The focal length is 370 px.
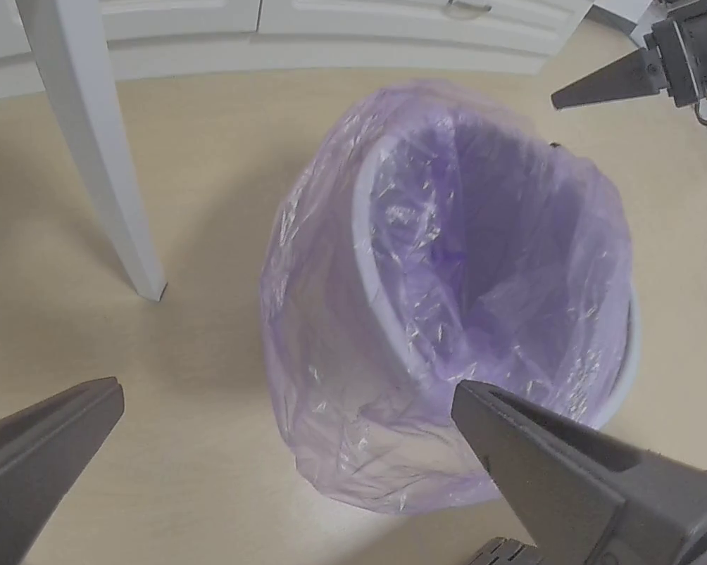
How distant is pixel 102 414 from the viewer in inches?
3.17

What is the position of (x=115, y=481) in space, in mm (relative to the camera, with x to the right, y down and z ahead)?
(-211, 200, 286)

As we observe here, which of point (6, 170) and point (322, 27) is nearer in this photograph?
point (6, 170)

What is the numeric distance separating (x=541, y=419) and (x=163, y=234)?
416mm

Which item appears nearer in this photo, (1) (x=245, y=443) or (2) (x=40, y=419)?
(2) (x=40, y=419)

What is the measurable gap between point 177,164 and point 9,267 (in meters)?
0.251

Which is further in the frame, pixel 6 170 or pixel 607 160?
pixel 607 160

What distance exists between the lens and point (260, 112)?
19.93 inches

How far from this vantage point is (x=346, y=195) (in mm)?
200

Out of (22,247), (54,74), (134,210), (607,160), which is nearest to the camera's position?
(54,74)

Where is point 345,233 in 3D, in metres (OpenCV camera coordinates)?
(-0.004, -0.025, 0.189)

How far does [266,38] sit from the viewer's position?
0.482 m

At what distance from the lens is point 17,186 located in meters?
0.334

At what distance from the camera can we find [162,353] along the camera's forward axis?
0.345 meters

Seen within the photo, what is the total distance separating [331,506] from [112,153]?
36.7 cm

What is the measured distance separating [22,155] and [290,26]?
451 mm

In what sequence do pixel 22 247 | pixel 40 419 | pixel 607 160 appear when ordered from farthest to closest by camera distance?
pixel 607 160 > pixel 22 247 > pixel 40 419

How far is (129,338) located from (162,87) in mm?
393

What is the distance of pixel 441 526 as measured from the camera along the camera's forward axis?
1.228 feet

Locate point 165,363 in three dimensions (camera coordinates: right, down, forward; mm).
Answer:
(-186, 89, 343)

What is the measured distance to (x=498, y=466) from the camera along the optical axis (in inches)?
3.29

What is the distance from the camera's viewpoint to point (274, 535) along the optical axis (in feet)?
1.049

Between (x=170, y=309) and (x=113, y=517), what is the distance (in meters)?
0.219
